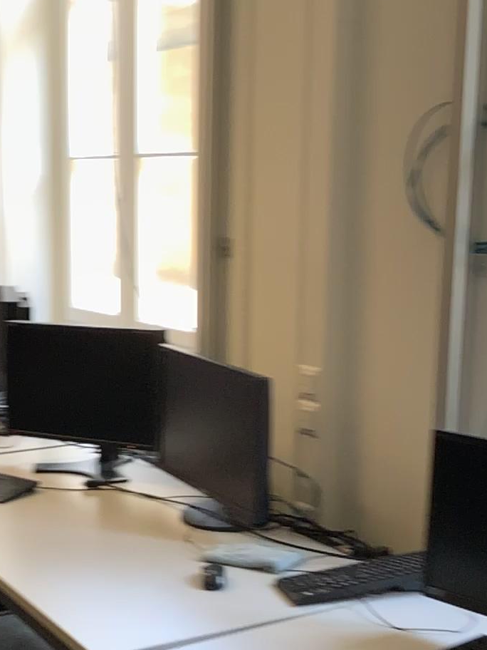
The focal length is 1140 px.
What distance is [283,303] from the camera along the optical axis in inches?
127

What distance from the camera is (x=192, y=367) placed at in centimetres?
304

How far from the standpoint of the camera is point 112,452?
338 cm

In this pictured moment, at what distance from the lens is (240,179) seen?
10.9 ft

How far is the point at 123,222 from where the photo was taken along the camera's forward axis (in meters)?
3.66

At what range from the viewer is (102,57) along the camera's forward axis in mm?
4883

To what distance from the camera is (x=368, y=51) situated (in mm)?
2896

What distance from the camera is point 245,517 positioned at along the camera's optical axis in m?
2.85

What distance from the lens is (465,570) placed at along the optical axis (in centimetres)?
226

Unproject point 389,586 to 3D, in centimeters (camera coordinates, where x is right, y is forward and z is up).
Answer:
(32, 250, -57)

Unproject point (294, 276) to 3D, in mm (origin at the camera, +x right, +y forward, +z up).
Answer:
(138, 3190, 133)

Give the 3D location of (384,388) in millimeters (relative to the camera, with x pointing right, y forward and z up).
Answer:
(353, 2898, -161)
